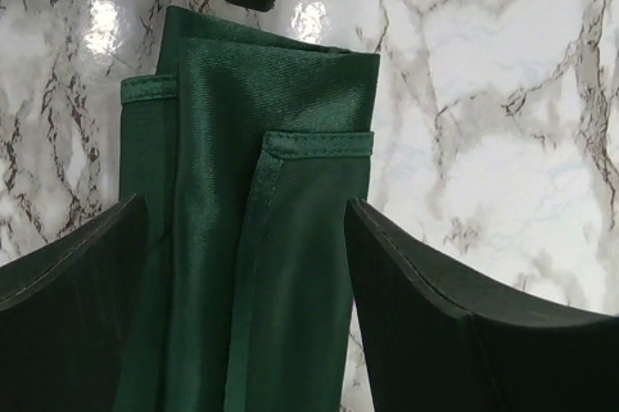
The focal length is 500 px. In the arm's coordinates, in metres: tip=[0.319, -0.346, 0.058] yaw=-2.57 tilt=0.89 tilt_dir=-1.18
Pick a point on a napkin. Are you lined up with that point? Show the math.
Napkin: at (260, 194)
Where the gripper would land if lowered vertically: (232, 205)
Offset right in the picture ≈ 0.009 m
Offset up in the picture ≈ 0.003 m
Picture right, in the arm's axes = (cos(yaw), sin(yaw)) = (cos(-2.57), sin(-2.57)) = (-0.841, -0.541)
Picture up, in the arm's axes = (-sin(yaw), cos(yaw)) = (0.541, -0.841)
Move = offset right × picture right + offset up × picture up = 0.009 × (-0.841, -0.541) + 0.003 × (0.541, -0.841) = (-0.006, -0.007) m
Target = tip + move = (0.319, -0.346) + (-0.006, -0.007) = (0.313, -0.353) m
Length of the move = √((-0.006)² + (-0.007)²) = 0.009 m
Lined up (within 0.02 m)? 0.009 < 0.02, so yes
